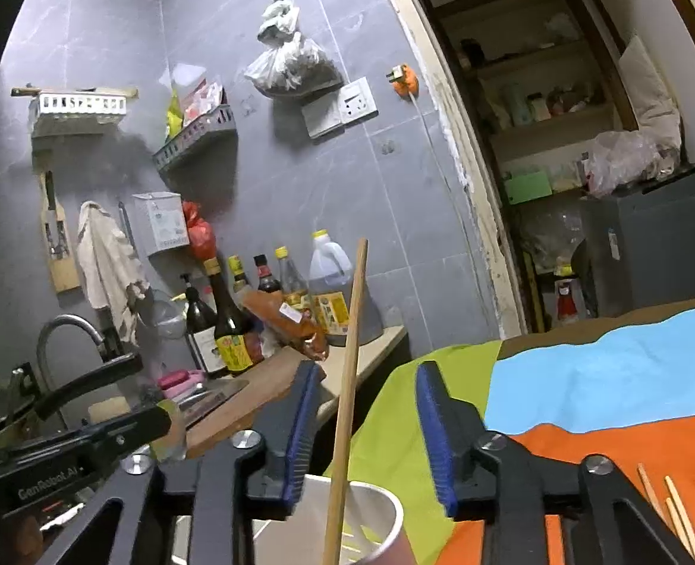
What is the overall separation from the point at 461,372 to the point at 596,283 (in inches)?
46.99

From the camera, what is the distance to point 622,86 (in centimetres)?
123.7

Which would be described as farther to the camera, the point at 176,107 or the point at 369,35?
the point at 176,107

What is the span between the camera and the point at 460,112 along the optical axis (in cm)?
65.9

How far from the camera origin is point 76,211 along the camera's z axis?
68.8 centimetres

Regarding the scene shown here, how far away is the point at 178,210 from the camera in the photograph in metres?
0.88

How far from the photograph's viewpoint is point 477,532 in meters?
0.20

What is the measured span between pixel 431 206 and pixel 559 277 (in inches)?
49.95

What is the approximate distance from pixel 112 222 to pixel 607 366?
39.12 inches

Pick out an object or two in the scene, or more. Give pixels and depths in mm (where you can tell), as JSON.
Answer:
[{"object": "utensil holder", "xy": [366, 562], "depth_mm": 94}, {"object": "wooden chopstick", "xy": [346, 402]}, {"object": "striped cloth", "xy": [633, 389], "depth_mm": 258}]

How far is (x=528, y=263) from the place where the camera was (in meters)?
1.61

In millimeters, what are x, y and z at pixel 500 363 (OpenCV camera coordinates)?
(191, 103, 424)

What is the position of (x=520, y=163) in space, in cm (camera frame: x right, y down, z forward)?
(92.1, -63.4, 172.7)

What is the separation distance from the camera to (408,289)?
2.566 feet

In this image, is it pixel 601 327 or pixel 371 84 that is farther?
pixel 371 84

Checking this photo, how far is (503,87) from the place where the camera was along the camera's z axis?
164.4 cm

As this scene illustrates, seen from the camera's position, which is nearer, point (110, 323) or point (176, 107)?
point (110, 323)

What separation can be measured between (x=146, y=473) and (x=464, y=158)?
726mm
